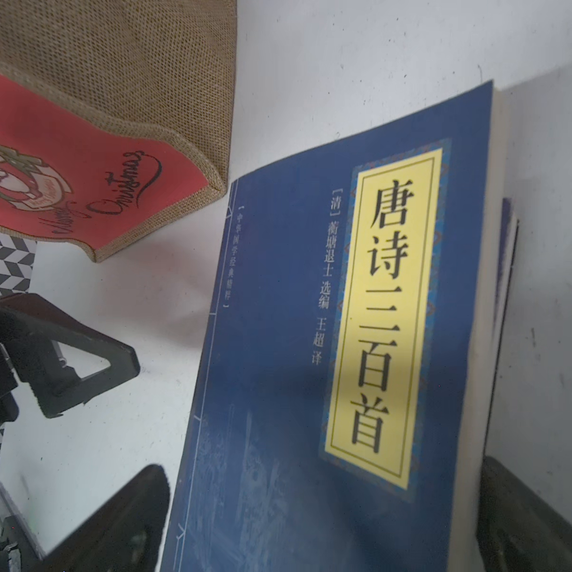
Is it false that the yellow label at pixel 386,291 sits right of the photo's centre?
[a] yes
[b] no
[b] no
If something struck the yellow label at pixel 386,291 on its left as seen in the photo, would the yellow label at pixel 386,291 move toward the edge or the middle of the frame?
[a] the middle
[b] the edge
[b] the edge
